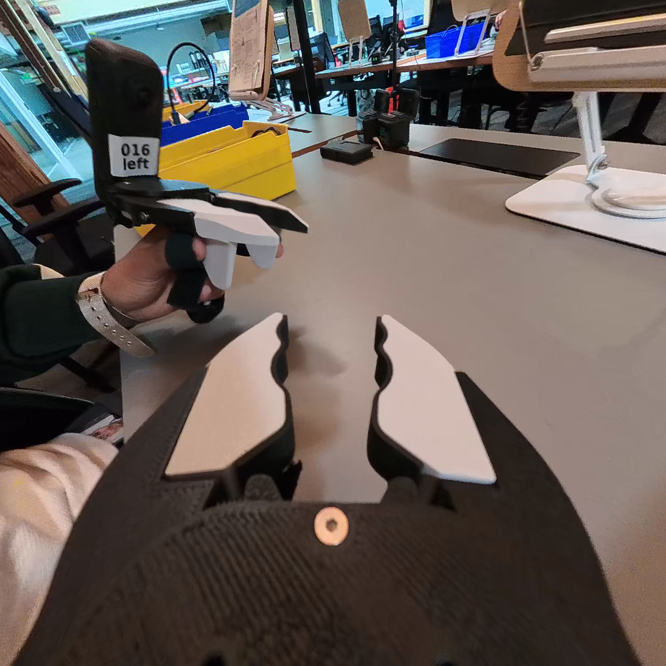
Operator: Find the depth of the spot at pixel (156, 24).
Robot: 4.404 metres
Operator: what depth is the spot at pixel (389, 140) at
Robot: 0.605 metres
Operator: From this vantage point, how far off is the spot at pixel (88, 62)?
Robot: 0.180 metres
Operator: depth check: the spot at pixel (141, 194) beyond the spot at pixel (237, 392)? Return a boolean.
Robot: true
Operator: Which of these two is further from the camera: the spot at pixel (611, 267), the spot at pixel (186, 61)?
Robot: the spot at pixel (186, 61)
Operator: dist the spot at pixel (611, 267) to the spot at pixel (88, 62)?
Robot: 0.438 metres
